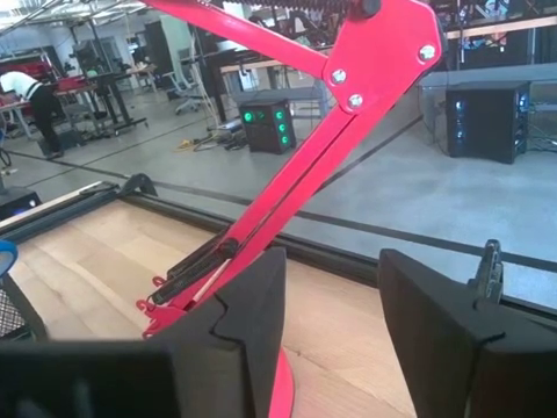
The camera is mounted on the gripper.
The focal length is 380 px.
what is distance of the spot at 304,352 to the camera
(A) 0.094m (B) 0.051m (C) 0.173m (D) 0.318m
(D)
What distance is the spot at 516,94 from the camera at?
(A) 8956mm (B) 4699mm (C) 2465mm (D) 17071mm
(C)
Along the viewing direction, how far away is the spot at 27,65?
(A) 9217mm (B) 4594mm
(B)
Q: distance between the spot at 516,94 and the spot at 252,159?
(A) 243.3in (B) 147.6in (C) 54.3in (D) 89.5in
(D)
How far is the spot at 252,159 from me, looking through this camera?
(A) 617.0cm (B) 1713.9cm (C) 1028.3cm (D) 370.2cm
(D)
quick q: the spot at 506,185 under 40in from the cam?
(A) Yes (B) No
(B)
